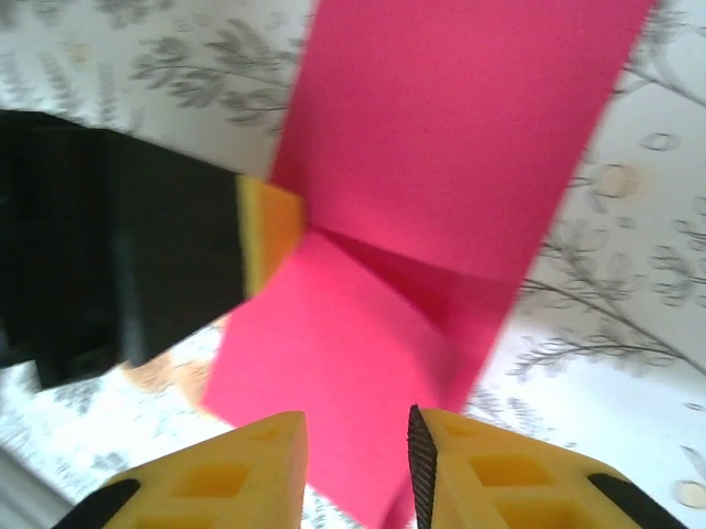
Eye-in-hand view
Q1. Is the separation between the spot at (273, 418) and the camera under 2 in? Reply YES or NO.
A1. NO.

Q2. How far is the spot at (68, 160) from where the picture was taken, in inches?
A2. 3.8

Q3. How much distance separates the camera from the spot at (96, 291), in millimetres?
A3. 107

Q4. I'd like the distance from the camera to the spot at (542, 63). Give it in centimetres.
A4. 11.8

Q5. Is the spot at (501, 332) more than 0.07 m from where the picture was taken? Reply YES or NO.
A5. YES.

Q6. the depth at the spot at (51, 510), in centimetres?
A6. 25.8

